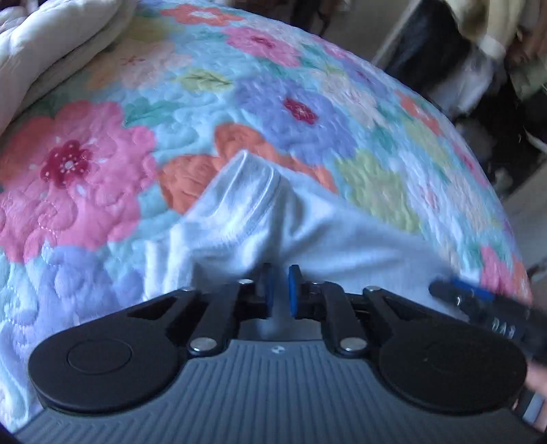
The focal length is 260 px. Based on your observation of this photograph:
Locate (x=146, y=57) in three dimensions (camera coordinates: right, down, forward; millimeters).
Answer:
(-164, -194, 248)

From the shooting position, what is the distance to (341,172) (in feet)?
0.83

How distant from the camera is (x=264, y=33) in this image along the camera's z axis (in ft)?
1.39

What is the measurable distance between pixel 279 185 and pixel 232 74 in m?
0.20

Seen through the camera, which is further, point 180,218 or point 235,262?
point 180,218

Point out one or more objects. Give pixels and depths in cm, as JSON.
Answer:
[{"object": "white garment", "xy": [260, 219], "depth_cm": 14.8}]

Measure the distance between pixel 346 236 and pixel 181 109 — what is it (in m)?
0.18

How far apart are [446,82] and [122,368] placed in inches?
53.40

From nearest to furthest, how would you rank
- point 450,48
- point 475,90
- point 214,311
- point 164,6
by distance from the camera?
1. point 214,311
2. point 164,6
3. point 450,48
4. point 475,90

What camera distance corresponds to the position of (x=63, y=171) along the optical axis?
0.450ft

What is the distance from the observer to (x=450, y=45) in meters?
0.70

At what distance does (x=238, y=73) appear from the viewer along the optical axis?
287 mm

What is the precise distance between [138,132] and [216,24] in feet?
1.15

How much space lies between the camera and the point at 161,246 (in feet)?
0.44

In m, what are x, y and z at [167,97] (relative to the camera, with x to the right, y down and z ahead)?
(-0.108, -0.113, 0.219)

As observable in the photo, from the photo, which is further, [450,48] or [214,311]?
[450,48]

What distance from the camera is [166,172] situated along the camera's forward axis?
174mm

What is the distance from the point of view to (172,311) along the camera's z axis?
74 millimetres
